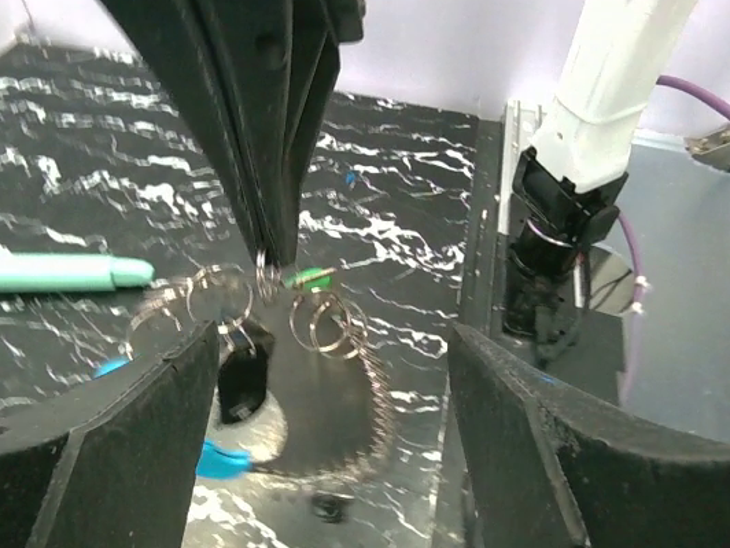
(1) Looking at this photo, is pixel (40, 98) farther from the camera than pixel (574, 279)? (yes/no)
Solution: yes
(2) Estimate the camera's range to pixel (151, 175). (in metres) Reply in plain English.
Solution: The camera is separated from pixel (151, 175) by 0.619 meters.
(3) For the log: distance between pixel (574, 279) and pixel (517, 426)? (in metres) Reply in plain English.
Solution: Pixel (517, 426) lies at a distance from pixel (574, 279) of about 0.509 meters.
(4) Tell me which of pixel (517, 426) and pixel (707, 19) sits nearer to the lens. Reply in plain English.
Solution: In the comparison between pixel (517, 426) and pixel (707, 19), the closer to the camera is pixel (517, 426).
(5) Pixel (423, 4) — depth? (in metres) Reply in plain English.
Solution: From the lens, pixel (423, 4) is about 0.672 meters away.
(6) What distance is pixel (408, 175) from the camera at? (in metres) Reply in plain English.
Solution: Pixel (408, 175) is at a depth of 0.654 meters.
